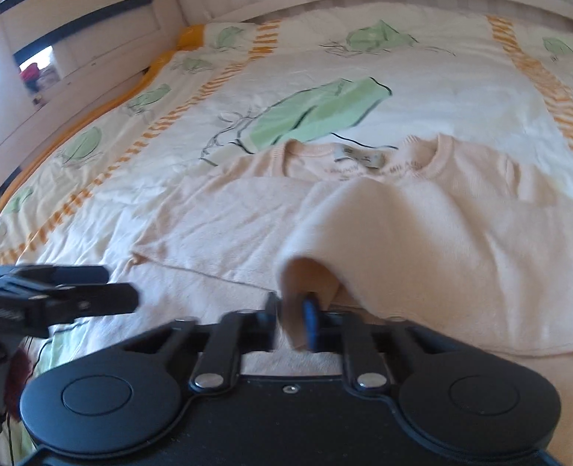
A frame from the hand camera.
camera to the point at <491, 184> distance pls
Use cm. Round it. Around 17cm.
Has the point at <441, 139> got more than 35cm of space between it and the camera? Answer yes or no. no
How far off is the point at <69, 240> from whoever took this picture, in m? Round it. Roughly 0.34m.
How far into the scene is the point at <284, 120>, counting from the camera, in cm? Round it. It's about 37cm away.
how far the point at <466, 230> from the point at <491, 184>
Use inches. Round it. 2in
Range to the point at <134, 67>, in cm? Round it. Looks like 87cm.
